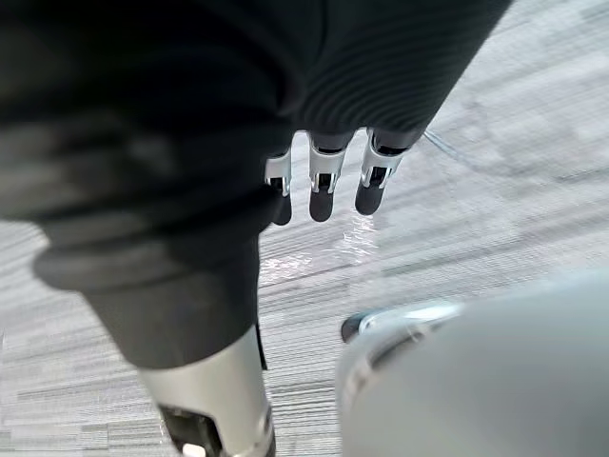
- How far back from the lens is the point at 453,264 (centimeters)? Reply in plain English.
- Along the camera's viewing axis, the point at 453,264 is 51.3 cm out.
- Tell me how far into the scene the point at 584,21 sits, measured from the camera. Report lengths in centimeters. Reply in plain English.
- The camera sees the point at 584,21 at a depth of 51.0 cm.
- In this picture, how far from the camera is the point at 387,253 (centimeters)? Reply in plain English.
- The point at 387,253 has a depth from the camera of 54.8 cm.
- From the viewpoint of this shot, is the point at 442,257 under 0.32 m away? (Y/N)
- N.
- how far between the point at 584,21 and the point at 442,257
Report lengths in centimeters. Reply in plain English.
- The point at 442,257 lies at a distance from the point at 584,21 of about 51.2 cm.
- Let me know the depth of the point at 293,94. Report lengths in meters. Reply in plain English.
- The distance between the lens and the point at 293,94 is 0.062 m.
